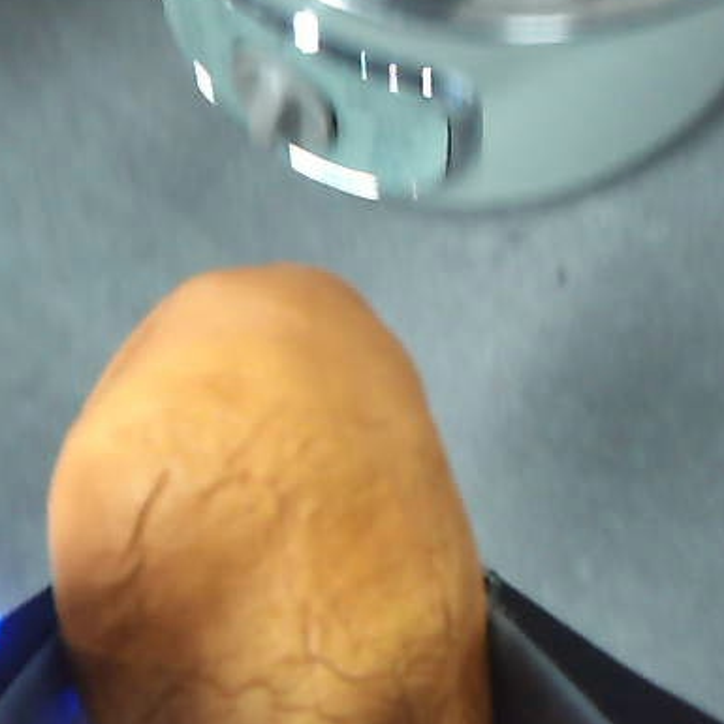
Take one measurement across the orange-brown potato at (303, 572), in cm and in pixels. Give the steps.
Physical size ~ 5.2 cm
Edge pixels: (57, 604), (477, 551)
Size in the image = sqrt((477 - 57)**2 + (604 - 551)**2) = 423 px
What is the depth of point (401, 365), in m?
0.113
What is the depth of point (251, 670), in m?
0.088
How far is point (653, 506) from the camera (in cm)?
34.1
